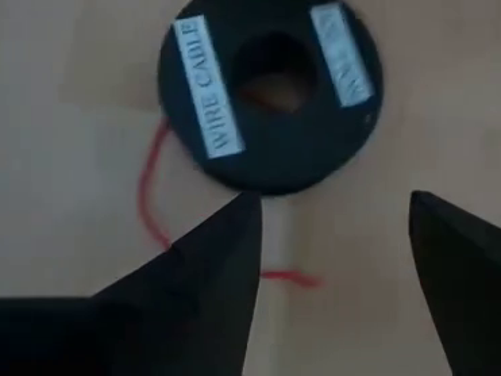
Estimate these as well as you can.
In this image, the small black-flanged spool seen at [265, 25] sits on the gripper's left.
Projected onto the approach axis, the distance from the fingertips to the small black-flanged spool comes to 41 mm.
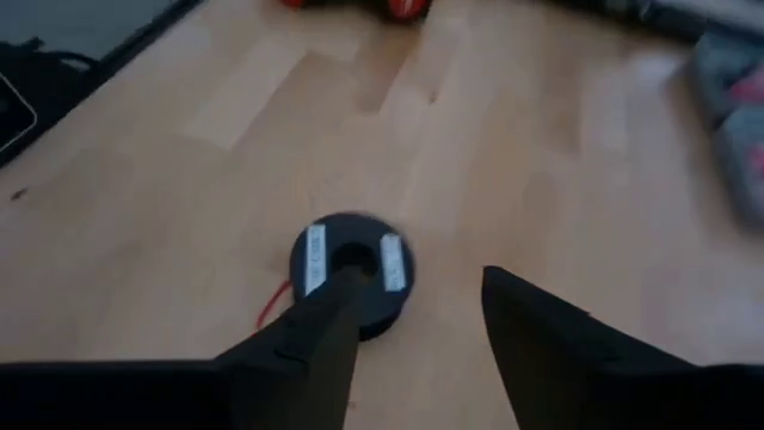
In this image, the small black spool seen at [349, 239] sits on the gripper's left.
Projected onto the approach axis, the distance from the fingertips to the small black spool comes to 102 mm.
